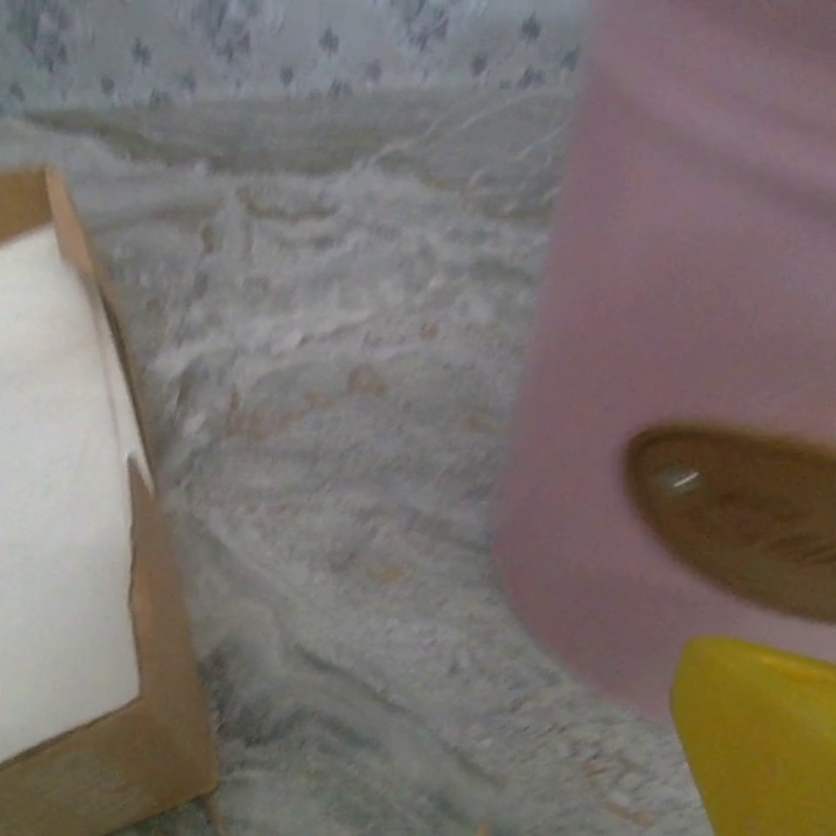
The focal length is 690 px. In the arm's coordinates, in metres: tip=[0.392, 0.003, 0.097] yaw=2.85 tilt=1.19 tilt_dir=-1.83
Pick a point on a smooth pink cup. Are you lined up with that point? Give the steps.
Smooth pink cup: pixel (706, 291)
Going straight down, the gripper lands at: (358, 819)
Gap right in the image ≈ 0.049 m
Gap up in the image ≈ 0.031 m
Image right, in the arm's axes = (cos(yaw), sin(yaw)) = (cos(2.85), sin(2.85)) = (-0.958, 0.287)
Image up, in the arm's axes = (-sin(yaw), cos(yaw)) = (-0.287, -0.958)
Move = gap right × image right + gap up × image up = 0.049 × (-0.958, 0.287) + 0.031 × (-0.287, -0.958) = (-0.056, -0.016) m
New position = tip + move = (0.392, 0.003) + (-0.056, -0.016) = (0.336, -0.013) m
Distance to move = √((-0.056)² + (-0.016)²) = 0.058 m
Lined up (within 0.02 m)? 0.058 ≥ 0.02, so no
